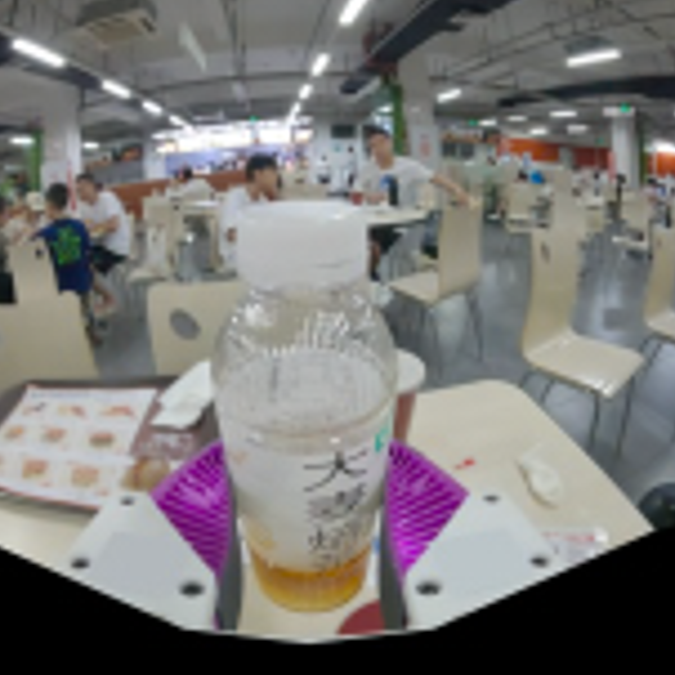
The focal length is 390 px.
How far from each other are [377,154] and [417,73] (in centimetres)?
502.3

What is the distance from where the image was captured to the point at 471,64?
573.5cm

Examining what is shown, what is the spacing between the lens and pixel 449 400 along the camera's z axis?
546mm

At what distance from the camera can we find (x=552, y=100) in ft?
20.02

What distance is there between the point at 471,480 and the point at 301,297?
15.19 inches

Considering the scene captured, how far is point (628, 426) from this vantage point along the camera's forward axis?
4.832 feet

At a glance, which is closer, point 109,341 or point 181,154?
point 109,341

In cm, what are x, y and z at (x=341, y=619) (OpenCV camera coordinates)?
(0.9, 23.3, 25.5)

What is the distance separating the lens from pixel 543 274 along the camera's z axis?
1225mm

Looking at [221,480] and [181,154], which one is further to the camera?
[181,154]

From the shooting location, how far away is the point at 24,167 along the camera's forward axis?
5195 millimetres

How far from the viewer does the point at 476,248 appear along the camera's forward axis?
1937mm

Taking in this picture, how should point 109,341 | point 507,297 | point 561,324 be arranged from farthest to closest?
point 507,297 → point 109,341 → point 561,324

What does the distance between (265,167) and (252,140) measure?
5.43 meters

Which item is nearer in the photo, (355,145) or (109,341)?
(109,341)

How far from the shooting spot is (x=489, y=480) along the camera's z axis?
393mm

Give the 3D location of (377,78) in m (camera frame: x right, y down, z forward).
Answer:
(0.887, -5.021, 6.424)

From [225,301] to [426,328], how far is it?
2.22 meters

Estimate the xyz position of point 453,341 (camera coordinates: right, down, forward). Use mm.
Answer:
(788, 43, 2575)

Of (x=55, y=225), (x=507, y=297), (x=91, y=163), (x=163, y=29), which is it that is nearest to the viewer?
(x=55, y=225)

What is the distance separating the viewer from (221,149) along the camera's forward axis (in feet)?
22.20

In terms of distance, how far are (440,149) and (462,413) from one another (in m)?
7.31

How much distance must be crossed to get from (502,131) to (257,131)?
516.1cm
